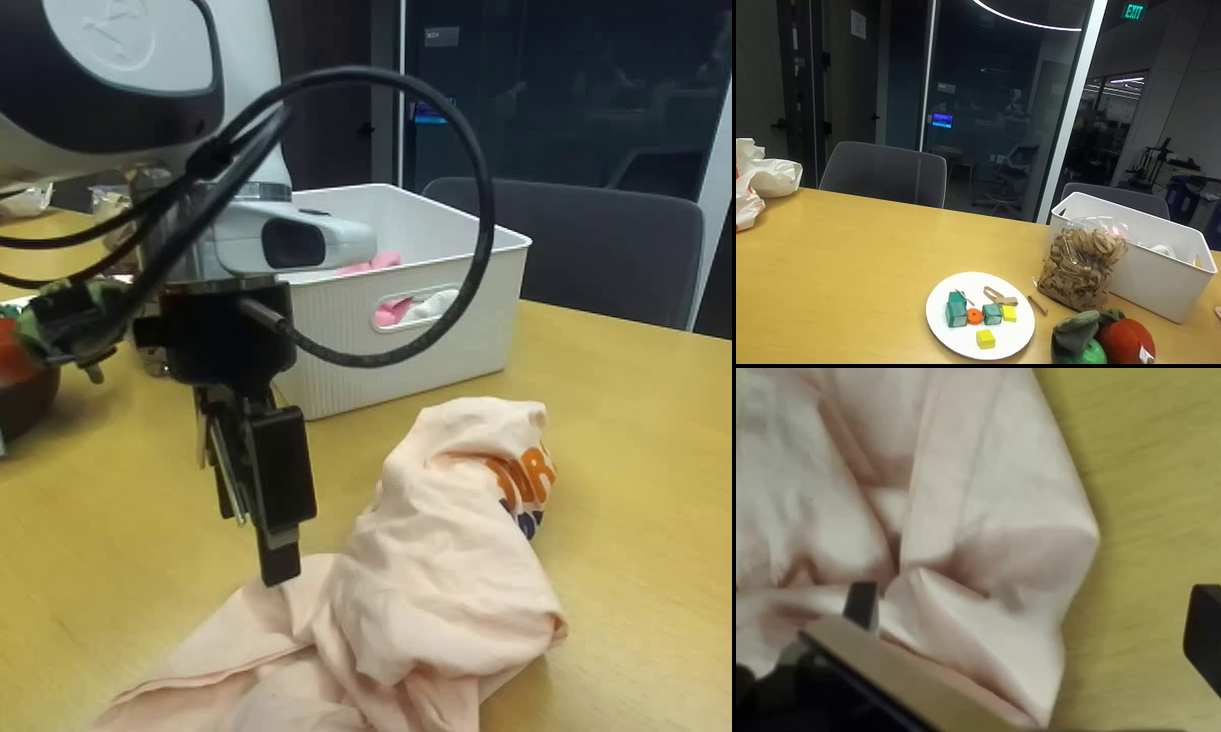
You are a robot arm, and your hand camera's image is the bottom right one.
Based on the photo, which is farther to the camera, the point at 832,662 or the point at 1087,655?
the point at 1087,655

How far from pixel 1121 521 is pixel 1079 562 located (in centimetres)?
2.2

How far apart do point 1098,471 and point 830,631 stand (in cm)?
12.1

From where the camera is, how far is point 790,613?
0.22 meters

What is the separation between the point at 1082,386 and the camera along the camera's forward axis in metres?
0.20

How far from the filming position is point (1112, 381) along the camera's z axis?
196mm

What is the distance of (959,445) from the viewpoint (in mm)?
199

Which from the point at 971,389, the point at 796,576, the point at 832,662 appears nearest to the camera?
the point at 832,662

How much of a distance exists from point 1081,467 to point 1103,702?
9.3cm

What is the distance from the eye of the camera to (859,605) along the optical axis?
0.14 meters

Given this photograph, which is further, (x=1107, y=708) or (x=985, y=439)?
(x=1107, y=708)

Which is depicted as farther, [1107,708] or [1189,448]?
[1107,708]

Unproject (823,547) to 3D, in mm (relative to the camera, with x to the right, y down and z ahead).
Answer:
(-59, -1, 215)

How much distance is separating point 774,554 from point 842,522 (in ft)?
0.11

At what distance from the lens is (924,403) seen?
20.1 cm

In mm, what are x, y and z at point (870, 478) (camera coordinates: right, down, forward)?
(-41, -27, 214)

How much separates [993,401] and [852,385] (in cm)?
5.4

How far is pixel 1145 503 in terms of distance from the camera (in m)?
0.21

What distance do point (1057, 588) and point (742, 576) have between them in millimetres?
124

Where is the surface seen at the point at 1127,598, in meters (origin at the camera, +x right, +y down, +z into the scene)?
(0.054, 0.017, 0.218)

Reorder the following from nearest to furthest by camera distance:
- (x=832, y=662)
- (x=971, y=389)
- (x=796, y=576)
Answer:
(x=832, y=662) → (x=971, y=389) → (x=796, y=576)

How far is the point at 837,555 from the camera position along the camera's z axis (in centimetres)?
21.5

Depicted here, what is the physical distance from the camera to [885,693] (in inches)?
3.75
